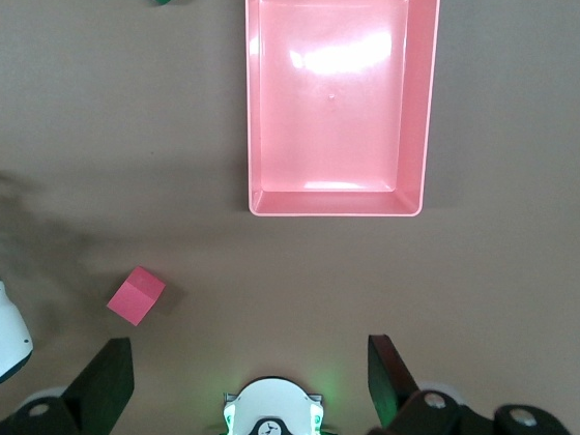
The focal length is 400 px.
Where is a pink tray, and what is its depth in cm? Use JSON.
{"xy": [342, 35], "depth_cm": 59.4}
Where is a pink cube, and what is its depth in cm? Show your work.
Position in the image: (137, 294)
Edges: (122, 285), (151, 307)
Span in pixels = √((151 - 122)² + (307 - 285)²) = 36 px
Actual span ≈ 5.9 cm
Depth = focal length × actual span / span in pixels = 400 × 5.9 / 36 = 65.6 cm
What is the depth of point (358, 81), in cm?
61.0
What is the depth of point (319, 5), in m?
0.584
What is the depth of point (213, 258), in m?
0.695
